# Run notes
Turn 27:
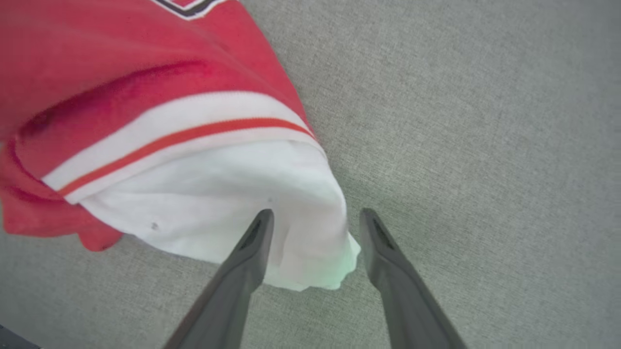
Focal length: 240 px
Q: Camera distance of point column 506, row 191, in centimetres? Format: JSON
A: {"result_cm": 16.4}
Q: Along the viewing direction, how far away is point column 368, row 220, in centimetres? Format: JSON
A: {"result_cm": 10.2}
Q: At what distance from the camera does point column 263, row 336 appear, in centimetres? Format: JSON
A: {"result_cm": 14.7}
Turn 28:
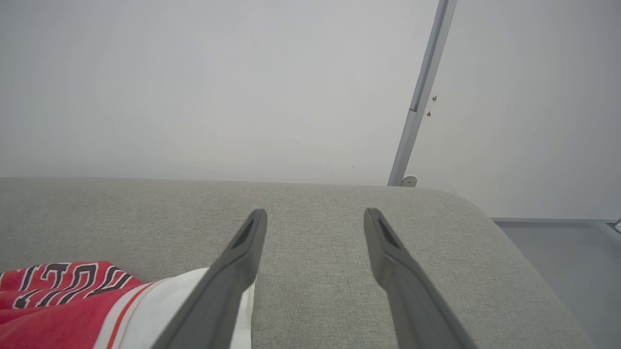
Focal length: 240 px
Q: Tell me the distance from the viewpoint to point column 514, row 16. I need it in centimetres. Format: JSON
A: {"result_cm": 50.4}
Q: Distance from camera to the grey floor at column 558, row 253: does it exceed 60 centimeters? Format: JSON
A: {"result": true}
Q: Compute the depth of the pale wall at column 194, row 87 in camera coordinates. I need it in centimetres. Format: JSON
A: {"result_cm": 48.7}
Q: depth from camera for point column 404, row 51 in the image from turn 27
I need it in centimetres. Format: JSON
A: {"result_cm": 16.0}
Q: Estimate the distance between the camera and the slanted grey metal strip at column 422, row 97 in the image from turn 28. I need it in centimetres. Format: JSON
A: {"result_cm": 59.8}
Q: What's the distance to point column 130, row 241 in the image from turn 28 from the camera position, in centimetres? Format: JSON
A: {"result_cm": 30.7}
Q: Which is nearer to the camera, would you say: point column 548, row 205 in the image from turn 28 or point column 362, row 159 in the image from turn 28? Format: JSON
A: {"result": "point column 362, row 159 in the image from turn 28"}
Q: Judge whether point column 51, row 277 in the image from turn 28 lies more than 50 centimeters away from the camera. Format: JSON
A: {"result": false}
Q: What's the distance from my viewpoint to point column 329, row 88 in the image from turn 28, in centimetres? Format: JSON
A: {"result_cm": 50.9}
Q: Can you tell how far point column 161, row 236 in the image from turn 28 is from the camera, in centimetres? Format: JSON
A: {"result_cm": 31.7}
